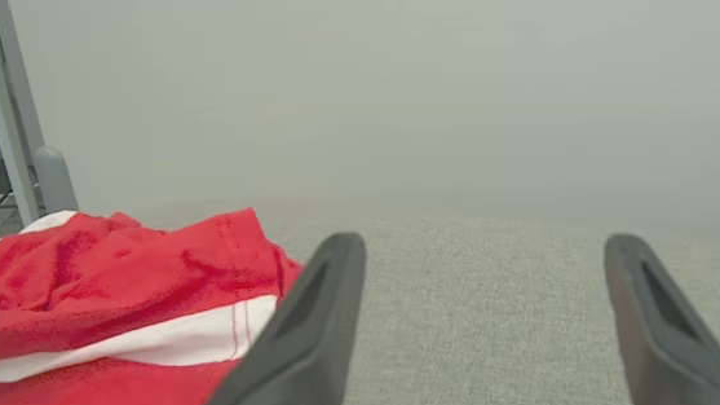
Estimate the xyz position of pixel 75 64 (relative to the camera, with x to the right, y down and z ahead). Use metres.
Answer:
(-0.337, -0.168, 0.859)

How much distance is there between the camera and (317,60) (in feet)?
2.429

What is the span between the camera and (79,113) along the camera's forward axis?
2.927ft

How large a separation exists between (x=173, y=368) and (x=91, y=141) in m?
0.706

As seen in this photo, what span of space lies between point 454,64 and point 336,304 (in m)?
0.625

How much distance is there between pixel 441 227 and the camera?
427 mm

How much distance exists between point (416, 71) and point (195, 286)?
0.460 m

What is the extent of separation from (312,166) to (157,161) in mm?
212

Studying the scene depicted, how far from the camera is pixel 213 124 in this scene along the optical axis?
0.828 metres

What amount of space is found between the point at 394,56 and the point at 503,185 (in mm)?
190

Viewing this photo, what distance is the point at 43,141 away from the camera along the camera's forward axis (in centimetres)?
93.8

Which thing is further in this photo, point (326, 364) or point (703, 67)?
point (703, 67)

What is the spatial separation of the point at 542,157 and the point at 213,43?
0.397 m

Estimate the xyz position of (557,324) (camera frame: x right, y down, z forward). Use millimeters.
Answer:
(100, 62, 309)

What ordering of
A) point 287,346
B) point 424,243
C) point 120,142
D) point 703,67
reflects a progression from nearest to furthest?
point 287,346 < point 424,243 < point 703,67 < point 120,142

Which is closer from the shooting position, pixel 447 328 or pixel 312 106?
pixel 447 328

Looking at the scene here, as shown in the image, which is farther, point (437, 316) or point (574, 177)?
point (574, 177)

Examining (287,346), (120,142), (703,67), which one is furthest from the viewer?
(120,142)

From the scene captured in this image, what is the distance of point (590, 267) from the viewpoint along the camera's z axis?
35.9 centimetres

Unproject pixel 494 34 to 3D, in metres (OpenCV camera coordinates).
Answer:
(0.141, -0.177, 0.654)

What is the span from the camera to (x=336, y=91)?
0.749 m

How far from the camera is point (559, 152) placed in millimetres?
682

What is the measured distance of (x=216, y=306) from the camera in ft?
0.973
